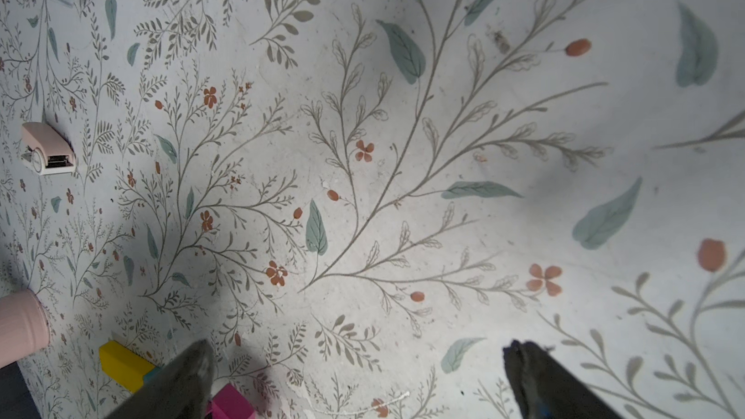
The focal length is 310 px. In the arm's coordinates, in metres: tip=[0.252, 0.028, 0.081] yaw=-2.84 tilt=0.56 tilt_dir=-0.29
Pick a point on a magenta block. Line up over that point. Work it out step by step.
Magenta block: at (233, 413)
Going straight down, the gripper lands at: (437, 267)
Error right in the image ≈ -0.126 m
Error up in the image ≈ -0.112 m
Image right, in the arm's axes = (cos(yaw), sin(yaw)) = (cos(-2.84), sin(-2.84)) = (-0.955, -0.297)
Image up, in the arm's axes = (-sin(yaw), cos(yaw)) = (0.297, -0.955)
Move = error right · image right + error up · image up = -0.126 · (-0.955, -0.297) + (-0.112) · (0.297, -0.955) = (0.087, 0.144) m
Goal = tip + move = (0.252, 0.028) + (0.087, 0.144) = (0.339, 0.172) m
Length of the move = √(0.087² + 0.144²) = 0.168 m
Lined up before moving (within 0.02 m)? 0.168 ≥ 0.02, so no
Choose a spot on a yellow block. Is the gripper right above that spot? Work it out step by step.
Yellow block: at (123, 366)
Going straight down, the gripper lands at: (437, 267)
Error right in the image ≈ -0.327 m
Error up in the image ≈ -0.167 m
Image right, in the arm's axes = (cos(yaw), sin(yaw)) = (cos(-2.84), sin(-2.84)) = (-0.955, -0.297)
Image up, in the arm's axes = (-sin(yaw), cos(yaw)) = (0.297, -0.955)
Move = error right · image right + error up · image up = -0.327 · (-0.955, -0.297) + (-0.167) · (0.297, -0.955) = (0.263, 0.257) m
Goal = tip + move = (0.252, 0.028) + (0.263, 0.257) = (0.515, 0.285) m
Length of the move = √(0.263² + 0.257²) = 0.368 m
Lined up (within 0.02 m)? 0.368 ≥ 0.02, so no
